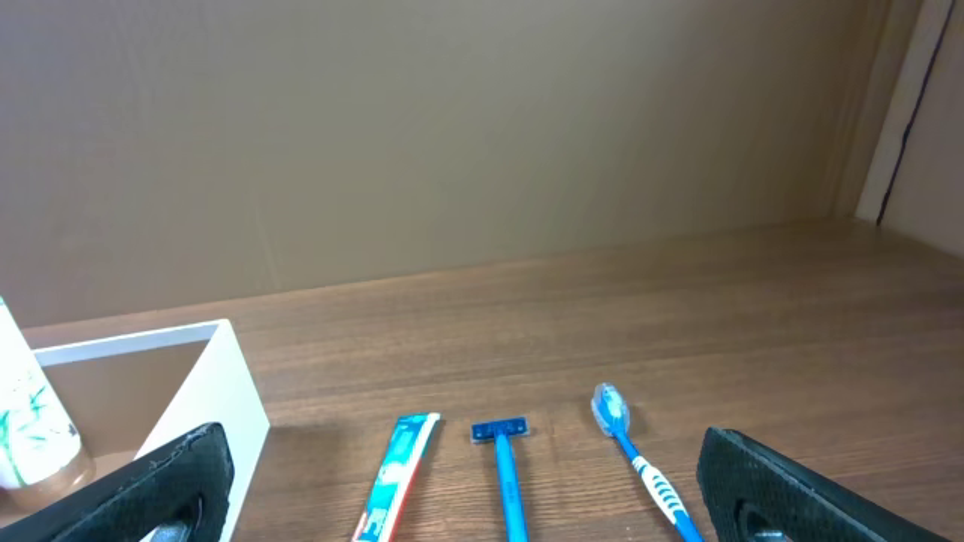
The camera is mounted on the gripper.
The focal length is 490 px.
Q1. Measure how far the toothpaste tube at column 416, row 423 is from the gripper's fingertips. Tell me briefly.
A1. Approximately 0.282 metres.

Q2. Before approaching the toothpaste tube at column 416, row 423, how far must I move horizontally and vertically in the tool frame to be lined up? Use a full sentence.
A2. The gripper should go 0.047 metres to the left and 0.183 metres down.

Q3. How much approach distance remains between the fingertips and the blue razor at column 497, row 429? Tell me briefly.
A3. About 0.200 metres.

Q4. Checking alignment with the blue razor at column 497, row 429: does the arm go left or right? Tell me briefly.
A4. Right, judging by the image.

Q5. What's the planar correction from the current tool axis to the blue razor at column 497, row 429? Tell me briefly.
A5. Go 0.013 metres to the right and 0.180 metres down.

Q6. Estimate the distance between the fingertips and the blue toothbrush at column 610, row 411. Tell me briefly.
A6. 0.271 metres away.

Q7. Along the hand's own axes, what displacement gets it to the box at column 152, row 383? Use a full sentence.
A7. You'd move 0.243 metres to the left, 0.156 metres down and 0.220 metres forward.

